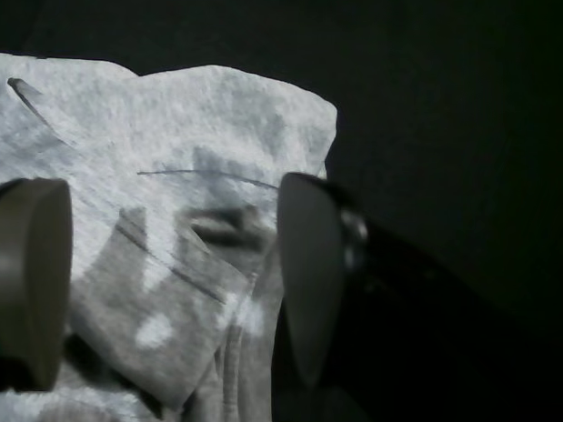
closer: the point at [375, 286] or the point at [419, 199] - the point at [375, 286]
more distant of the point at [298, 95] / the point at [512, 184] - the point at [512, 184]
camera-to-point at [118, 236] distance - 239 mm
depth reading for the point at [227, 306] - 256 mm
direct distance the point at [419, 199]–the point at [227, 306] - 156 mm
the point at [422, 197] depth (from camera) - 349 mm
